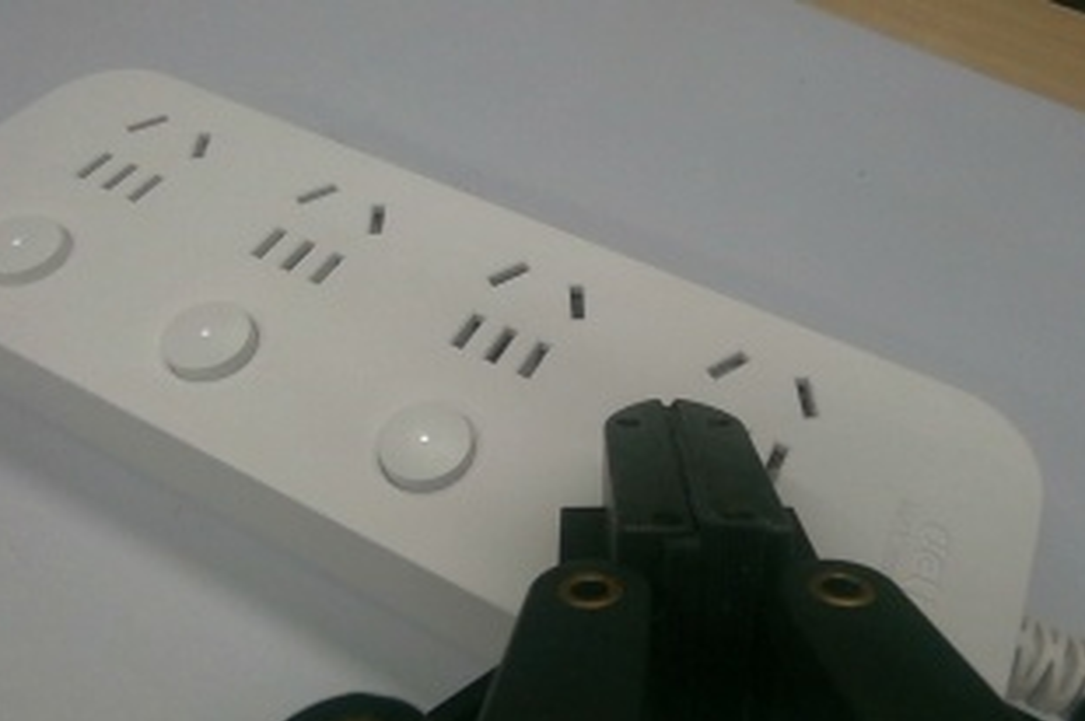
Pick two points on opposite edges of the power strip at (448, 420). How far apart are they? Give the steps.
Real size ≈ 7.1 cm
Opposite edges: (378, 596), (527, 222)
Apparent size = √((527 − 378)² + (596 − 222)²) = 403 px
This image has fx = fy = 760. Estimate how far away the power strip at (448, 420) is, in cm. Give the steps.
Distance from the camera = focal length × real size / apparent size = 760 × 7.1 / 403 = 13.4 cm
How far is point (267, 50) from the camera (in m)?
0.221
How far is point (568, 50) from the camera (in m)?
0.226
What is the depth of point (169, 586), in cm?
13.4
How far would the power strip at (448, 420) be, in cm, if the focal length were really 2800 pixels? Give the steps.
Distance from the camera = focal length × real size / apparent size = 2800 × 7.1 / 403 = 49.3 cm
